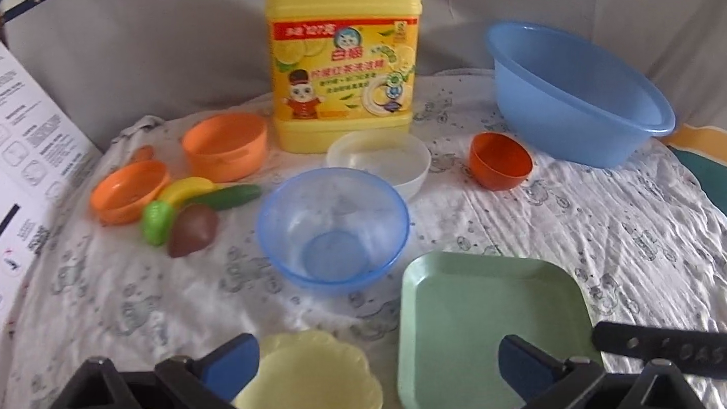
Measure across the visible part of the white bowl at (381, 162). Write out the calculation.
Physical size ≈ 8.9 cm
Edges: (340, 137), (426, 176)
Apparent size = √((426 − 340)² + (176 − 137)²) = 94 px
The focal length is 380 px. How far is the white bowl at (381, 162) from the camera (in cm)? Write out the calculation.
Distance = focal length × physical size ÷ apparent size = 380 × 8.9 ÷ 94 = 36.0 cm
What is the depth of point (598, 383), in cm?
7.9
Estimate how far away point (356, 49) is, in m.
0.32
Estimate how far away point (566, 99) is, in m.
0.32
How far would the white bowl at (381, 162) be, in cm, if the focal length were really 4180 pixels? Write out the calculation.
Distance = focal length × physical size ÷ apparent size = 4180 × 8.9 ÷ 94 = 395.8 cm
